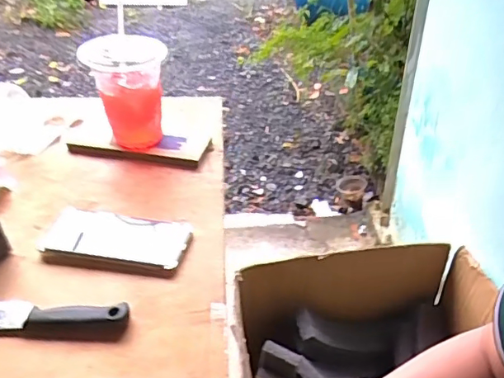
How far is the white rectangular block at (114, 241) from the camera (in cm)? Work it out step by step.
Edge pixels: (46, 232), (186, 250)
Real span ≈ 17.5 cm
Span in the image = √((186 − 46)² + (250 − 232)²) = 141 px
Focal length ≈ 520 px
Distance = focal length × real span / span in the image = 520 × 17.5 / 141 = 64.5 cm
